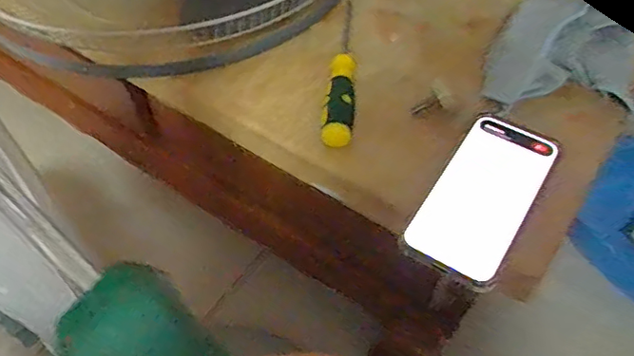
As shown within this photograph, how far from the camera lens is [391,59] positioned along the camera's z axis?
53.1cm

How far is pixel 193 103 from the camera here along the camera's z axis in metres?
0.520

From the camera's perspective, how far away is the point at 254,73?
52.0cm

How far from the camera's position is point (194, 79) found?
52.4 centimetres

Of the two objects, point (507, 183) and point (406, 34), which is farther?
point (406, 34)

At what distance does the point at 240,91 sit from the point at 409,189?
18.0 centimetres

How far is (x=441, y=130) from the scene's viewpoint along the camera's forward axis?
46.6cm

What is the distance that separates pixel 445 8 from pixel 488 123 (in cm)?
17.1

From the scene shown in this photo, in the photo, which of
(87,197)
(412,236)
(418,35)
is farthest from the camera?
(87,197)

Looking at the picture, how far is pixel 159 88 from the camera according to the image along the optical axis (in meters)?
0.530

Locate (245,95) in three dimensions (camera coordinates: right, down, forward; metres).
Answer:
(-0.064, -0.074, 0.500)

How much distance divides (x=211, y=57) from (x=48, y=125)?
1.706 ft

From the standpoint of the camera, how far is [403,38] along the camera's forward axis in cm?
54.8

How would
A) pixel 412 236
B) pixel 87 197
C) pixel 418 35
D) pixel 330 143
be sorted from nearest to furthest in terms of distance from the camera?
pixel 412 236 → pixel 330 143 → pixel 418 35 → pixel 87 197

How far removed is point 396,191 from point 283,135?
111mm

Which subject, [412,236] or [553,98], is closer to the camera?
[412,236]

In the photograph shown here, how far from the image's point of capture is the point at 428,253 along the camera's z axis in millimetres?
396

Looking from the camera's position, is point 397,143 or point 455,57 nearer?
point 397,143

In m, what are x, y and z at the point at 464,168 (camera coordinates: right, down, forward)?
(0.114, -0.007, 0.438)

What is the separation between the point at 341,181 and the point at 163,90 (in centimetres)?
20.2

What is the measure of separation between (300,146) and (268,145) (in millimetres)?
32

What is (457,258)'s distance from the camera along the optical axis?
393 mm

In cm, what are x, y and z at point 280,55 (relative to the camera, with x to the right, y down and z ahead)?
(-3.5, -11.7, 53.7)
